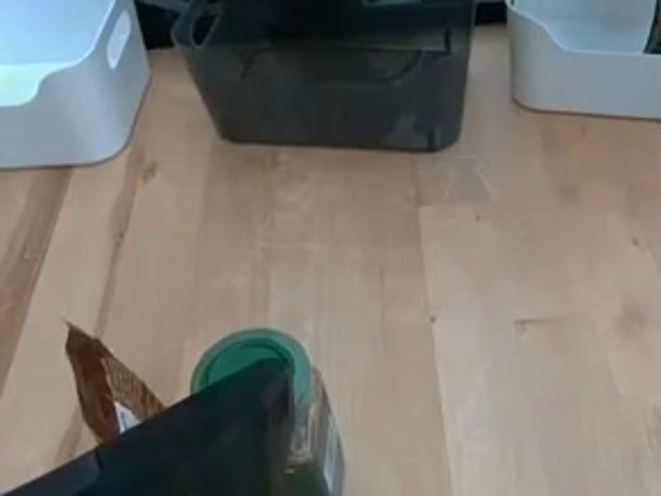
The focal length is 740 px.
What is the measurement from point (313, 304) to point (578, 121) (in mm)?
243

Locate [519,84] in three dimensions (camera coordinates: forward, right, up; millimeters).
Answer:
(528, 139, 120)

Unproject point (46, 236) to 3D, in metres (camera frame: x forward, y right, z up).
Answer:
(0.508, -0.177, 0.007)

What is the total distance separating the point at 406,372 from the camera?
1.310 ft

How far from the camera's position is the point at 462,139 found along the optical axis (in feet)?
1.718

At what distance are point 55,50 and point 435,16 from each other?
29.7 centimetres

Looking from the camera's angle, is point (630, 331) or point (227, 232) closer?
point (630, 331)

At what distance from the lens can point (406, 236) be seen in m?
0.467

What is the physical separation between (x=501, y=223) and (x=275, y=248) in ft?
0.472

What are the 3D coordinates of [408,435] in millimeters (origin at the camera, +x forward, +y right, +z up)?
(374, 41, -96)

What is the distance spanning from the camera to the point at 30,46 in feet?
2.030

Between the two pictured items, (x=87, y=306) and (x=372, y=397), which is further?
(x=87, y=306)

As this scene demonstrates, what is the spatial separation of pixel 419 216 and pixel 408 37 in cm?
18.5

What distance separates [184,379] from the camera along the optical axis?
0.417 m

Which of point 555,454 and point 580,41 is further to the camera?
point 580,41

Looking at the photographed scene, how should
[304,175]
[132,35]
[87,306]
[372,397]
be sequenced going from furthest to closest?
[132,35] → [304,175] → [87,306] → [372,397]

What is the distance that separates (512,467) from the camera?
35.3 centimetres

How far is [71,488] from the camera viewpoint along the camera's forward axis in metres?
0.072

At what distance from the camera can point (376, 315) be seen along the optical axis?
0.429 m

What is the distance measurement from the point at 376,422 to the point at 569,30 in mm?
384

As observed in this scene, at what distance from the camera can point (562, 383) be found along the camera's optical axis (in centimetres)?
38.0

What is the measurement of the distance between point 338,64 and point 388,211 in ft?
0.324

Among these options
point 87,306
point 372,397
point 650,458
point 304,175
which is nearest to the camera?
point 650,458
